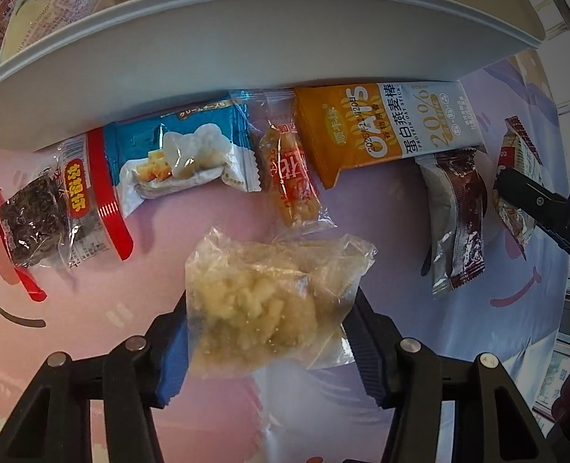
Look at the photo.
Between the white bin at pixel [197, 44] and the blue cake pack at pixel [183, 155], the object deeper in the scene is the blue cake pack.
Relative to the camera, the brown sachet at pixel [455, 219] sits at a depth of 14 cm.
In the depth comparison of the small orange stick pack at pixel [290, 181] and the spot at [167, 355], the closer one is the spot at [167, 355].
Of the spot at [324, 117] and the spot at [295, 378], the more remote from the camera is the spot at [295, 378].
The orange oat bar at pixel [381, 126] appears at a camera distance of 13 cm.
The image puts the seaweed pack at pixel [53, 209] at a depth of 11 cm.
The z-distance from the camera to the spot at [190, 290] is 10 cm.
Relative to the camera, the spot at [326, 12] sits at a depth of 7 cm.
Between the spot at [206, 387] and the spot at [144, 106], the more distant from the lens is the spot at [206, 387].
